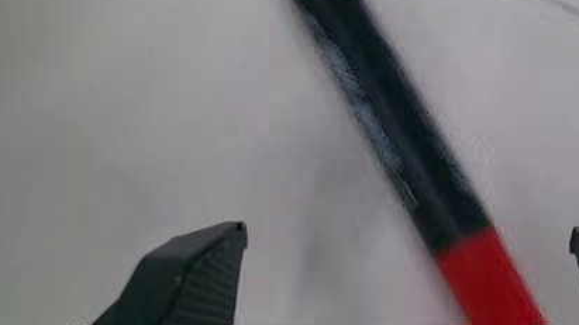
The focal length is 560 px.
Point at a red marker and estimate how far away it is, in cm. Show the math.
Location: (402, 155)
Edges: (383, 168), (442, 137)
Size in pixels = sqrt((442 - 383)^2 + (168 - 137)^2) = 67 px
Actual size: about 1.9 cm
Depth = focal length * actual size / size in pixels = 560 * 1.9 / 67 = 15.9 cm
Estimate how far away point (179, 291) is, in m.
0.071
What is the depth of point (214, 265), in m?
0.085
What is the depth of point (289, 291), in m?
0.140
